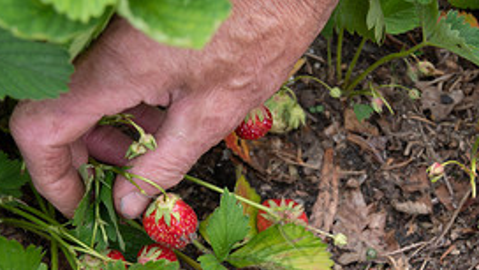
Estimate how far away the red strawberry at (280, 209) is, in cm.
47.2
